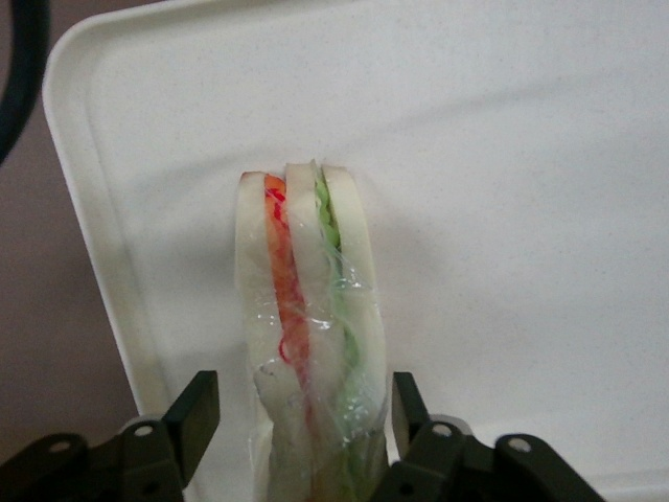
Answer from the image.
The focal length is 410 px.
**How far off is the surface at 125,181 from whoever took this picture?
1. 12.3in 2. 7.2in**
2

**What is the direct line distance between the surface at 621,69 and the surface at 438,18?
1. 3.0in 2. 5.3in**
1

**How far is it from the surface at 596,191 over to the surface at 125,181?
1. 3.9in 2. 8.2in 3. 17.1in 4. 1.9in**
2

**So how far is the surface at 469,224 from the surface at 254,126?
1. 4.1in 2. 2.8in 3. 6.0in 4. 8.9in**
1

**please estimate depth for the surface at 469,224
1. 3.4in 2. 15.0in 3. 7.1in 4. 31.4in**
3

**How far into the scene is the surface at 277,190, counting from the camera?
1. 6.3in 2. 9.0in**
1

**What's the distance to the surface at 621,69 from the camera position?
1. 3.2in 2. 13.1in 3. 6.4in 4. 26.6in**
3

